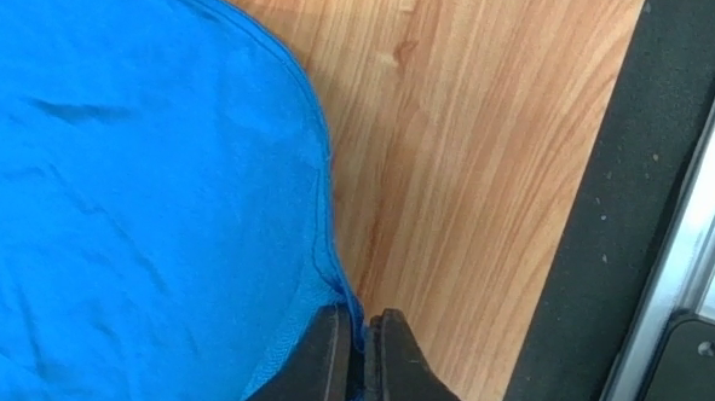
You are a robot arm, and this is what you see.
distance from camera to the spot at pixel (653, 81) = 30.5 centimeters
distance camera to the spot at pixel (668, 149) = 30.6 centimeters
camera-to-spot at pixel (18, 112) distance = 37.0 centimeters
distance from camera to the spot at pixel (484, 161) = 32.3 centimeters
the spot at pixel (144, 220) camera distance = 35.7 centimeters
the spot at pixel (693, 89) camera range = 30.2 centimeters
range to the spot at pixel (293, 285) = 34.3 centimeters
